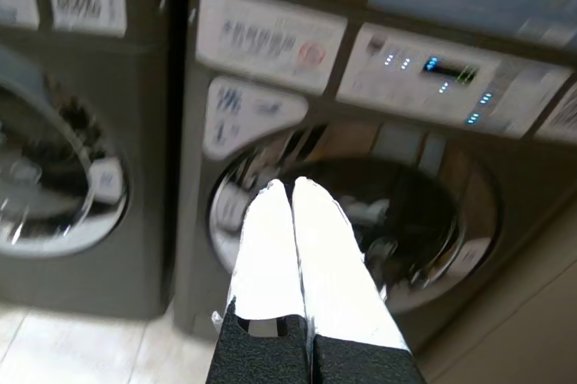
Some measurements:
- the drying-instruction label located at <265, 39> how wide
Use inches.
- 4.2 in
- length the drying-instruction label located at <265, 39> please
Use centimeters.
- 19.0 cm
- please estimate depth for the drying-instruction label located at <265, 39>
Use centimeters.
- 60.0 cm
